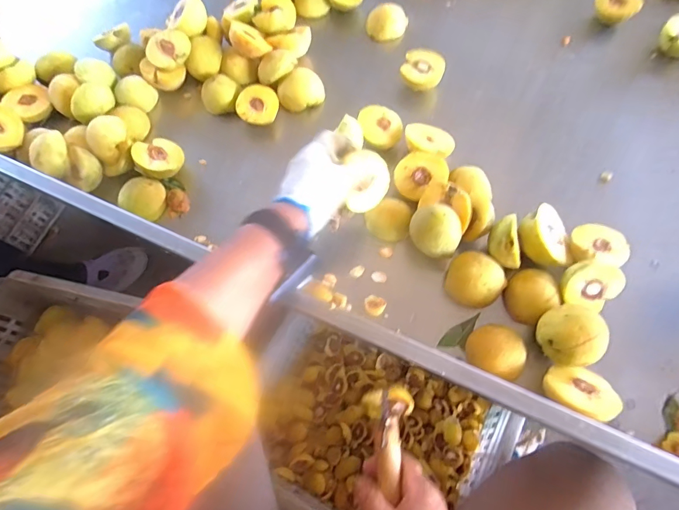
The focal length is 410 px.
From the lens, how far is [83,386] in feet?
0.807

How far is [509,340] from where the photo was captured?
1.426 ft

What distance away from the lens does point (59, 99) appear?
588 mm

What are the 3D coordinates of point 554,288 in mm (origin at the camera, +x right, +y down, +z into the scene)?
(239, 37, 453)

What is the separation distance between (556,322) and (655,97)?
0.433m

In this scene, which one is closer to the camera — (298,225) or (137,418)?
(137,418)

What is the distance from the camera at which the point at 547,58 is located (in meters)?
0.640

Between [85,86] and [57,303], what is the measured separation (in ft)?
1.276

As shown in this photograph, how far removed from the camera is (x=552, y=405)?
381 mm

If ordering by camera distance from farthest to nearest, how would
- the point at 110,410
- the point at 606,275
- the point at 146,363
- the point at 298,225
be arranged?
the point at 606,275, the point at 298,225, the point at 146,363, the point at 110,410

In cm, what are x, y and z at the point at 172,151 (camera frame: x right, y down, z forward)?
(-22.8, -14.1, 55.6)

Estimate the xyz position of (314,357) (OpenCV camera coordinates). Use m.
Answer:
(-0.041, 0.169, 0.672)

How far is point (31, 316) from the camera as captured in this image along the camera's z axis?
27.24 inches

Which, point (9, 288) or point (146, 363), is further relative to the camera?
point (9, 288)

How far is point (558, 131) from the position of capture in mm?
595

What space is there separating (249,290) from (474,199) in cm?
30.2

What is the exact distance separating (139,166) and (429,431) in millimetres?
564

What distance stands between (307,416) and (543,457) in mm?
323

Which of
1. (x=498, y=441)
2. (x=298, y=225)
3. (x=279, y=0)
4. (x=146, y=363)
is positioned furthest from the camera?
(x=279, y=0)

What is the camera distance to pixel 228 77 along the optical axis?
0.608m

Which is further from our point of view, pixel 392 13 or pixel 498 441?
pixel 392 13

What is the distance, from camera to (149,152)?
0.541 metres

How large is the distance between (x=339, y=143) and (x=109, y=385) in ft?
1.020
